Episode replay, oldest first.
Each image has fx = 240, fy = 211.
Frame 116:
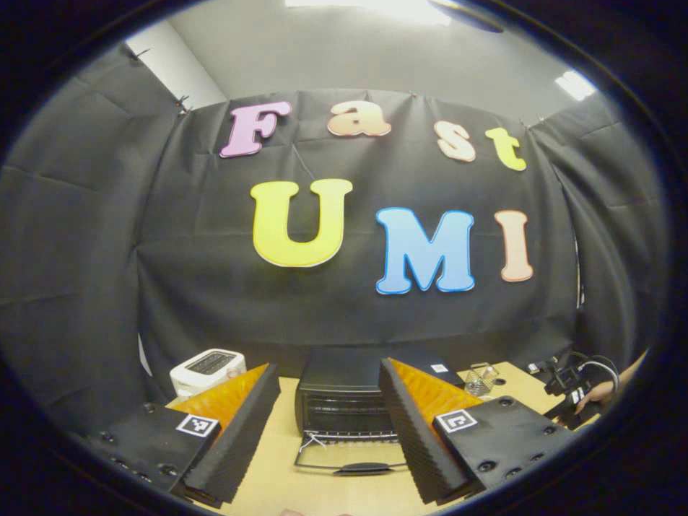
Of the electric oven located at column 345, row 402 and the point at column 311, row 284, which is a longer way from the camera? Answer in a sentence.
The point at column 311, row 284 is more distant.
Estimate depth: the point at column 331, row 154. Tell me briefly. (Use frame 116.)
Depth: 77.5cm.
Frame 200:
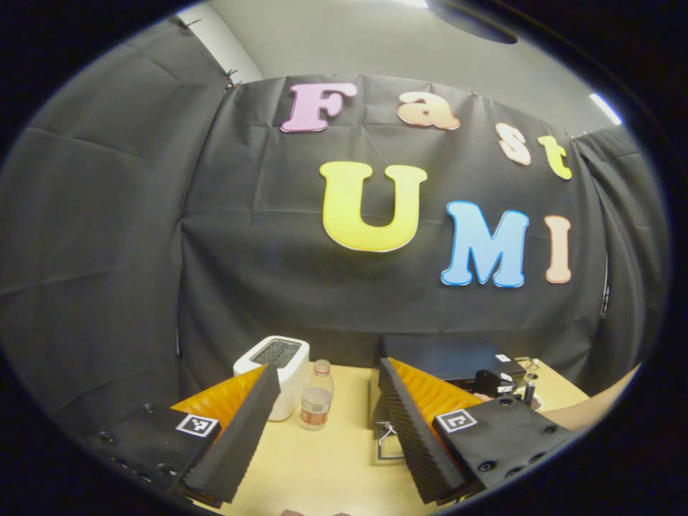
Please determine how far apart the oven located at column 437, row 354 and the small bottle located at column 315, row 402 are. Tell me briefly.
Estimated: 31.0cm.
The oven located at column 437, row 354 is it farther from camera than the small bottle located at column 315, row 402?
yes
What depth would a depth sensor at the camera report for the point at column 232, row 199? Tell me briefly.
71.6cm or so.
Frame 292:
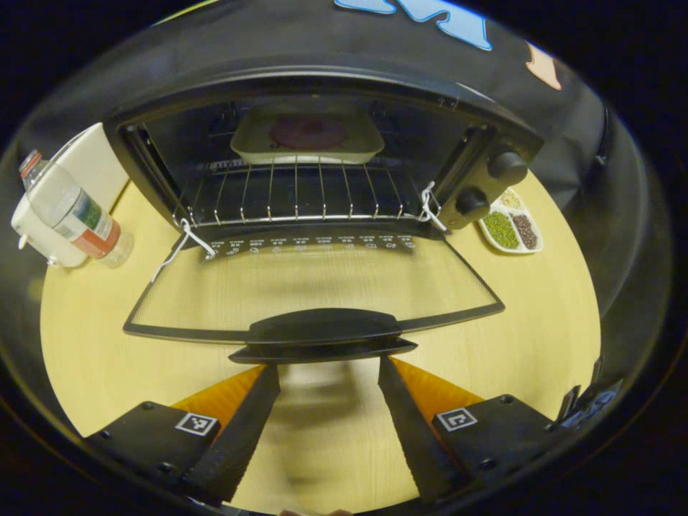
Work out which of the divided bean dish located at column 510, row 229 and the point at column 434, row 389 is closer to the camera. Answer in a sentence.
It's the point at column 434, row 389.
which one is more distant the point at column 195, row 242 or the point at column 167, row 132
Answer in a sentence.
The point at column 195, row 242 sits farther back.
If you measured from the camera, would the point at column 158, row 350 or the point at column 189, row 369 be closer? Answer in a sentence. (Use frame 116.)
The point at column 189, row 369 is closer to the camera.
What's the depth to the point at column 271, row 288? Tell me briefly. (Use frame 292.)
Around 19.7cm.
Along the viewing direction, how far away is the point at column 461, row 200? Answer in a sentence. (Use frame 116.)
That's 76.3cm.
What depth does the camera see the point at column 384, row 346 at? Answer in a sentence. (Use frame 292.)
I'd say 11.7cm.
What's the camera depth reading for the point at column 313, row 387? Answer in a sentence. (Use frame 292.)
It's roughly 16.1cm from the lens.
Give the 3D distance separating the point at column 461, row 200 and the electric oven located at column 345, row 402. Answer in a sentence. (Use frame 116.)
They're about 81.4cm apart.
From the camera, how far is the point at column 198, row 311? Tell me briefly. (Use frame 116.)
Close to 68.8cm.
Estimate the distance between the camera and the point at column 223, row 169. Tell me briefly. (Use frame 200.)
Roughly 71.3cm.
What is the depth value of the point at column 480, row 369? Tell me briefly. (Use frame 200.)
Around 39.3cm.
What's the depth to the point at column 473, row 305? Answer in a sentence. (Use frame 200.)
It's 70.0cm away.
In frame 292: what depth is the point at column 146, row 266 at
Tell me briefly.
Roughly 19.0cm from the viewpoint.
